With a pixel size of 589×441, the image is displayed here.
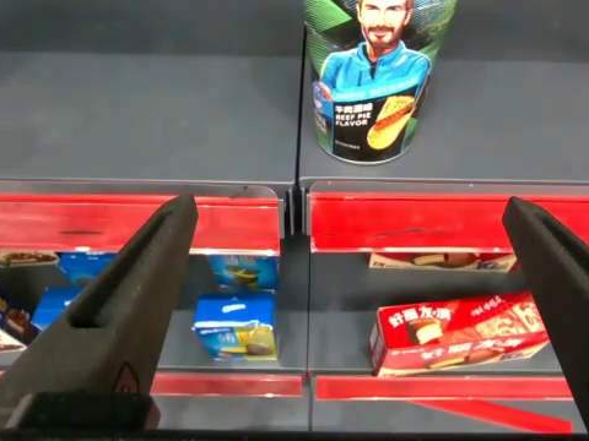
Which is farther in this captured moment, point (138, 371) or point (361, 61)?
point (361, 61)

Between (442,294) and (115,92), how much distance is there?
0.514 metres

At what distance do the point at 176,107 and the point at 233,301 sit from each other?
286mm

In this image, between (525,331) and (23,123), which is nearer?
(23,123)

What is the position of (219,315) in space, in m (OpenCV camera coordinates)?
(-0.092, 0.117, 0.501)

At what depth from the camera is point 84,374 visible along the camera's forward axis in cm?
6.9

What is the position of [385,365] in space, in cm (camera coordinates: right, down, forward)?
(12.0, 19.1, 51.6)

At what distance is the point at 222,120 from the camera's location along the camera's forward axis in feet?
0.936

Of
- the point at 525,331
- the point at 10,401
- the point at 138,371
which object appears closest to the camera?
the point at 10,401

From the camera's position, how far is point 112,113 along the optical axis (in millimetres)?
296

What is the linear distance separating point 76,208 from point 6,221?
4.7cm

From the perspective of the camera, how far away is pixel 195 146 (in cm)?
27.2

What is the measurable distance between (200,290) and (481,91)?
0.473 m

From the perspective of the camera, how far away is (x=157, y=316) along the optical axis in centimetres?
9.7

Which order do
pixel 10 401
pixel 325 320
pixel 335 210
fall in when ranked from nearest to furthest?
pixel 10 401 < pixel 335 210 < pixel 325 320

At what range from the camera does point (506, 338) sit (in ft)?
1.610

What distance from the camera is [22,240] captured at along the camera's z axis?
270mm

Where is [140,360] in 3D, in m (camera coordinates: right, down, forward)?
(-0.032, 0.030, 0.087)

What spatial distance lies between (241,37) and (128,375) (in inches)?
12.71

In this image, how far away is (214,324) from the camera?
49.5 cm

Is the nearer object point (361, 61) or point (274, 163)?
point (361, 61)

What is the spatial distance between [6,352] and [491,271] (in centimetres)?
73.0

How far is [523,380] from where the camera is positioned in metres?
0.552
